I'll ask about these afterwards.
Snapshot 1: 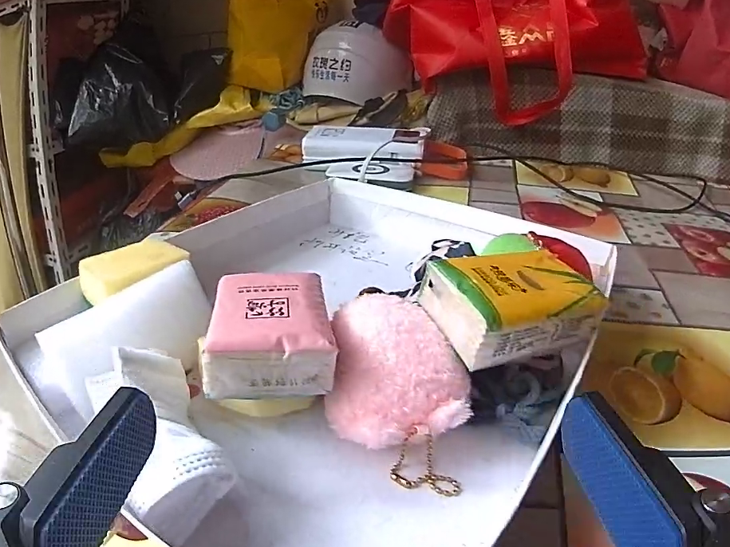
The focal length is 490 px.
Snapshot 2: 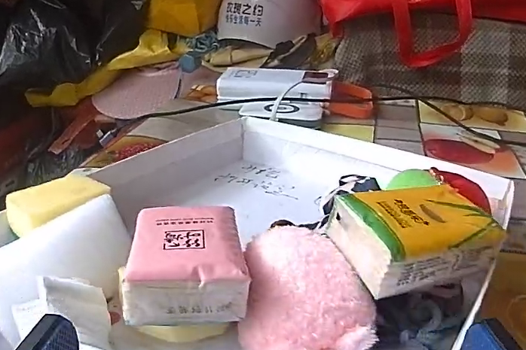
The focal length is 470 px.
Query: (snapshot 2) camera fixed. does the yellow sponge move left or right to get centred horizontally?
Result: Right
